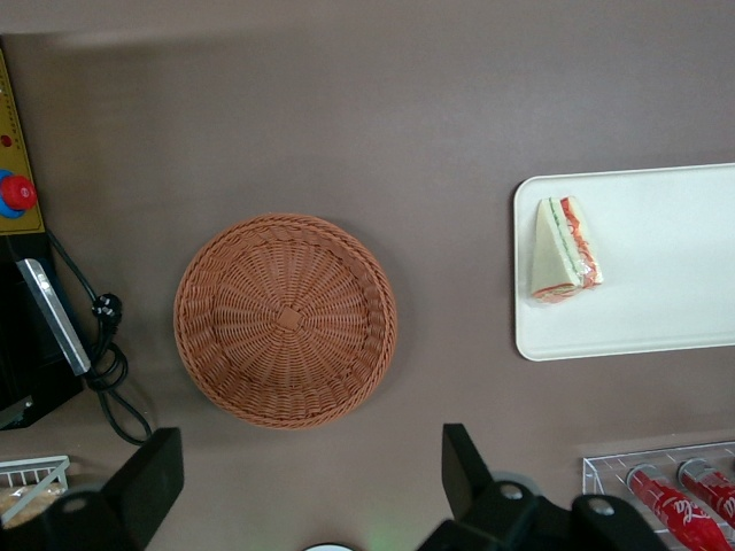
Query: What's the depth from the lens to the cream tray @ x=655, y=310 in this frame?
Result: 653 millimeters
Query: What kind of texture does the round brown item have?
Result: It has a woven wicker texture with strands running around in circles.
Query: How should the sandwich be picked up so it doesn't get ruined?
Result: Grip it gently by its sides, since the soft bread could squash and the filling could squeeze out.
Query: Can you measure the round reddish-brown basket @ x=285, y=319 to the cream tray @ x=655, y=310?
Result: 541 millimeters
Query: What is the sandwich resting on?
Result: The sandwich is resting on a white rectangular tray.
